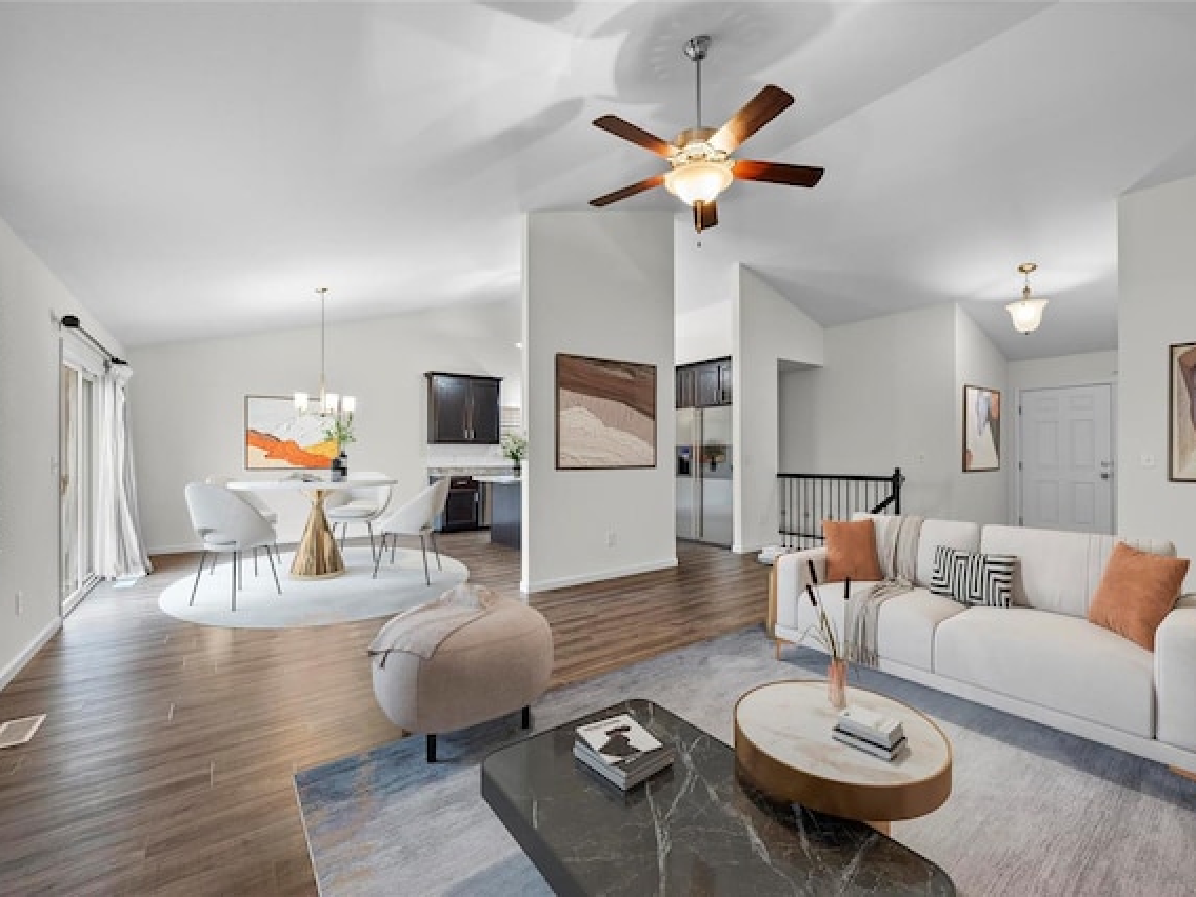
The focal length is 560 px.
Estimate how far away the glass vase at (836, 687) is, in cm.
168.2
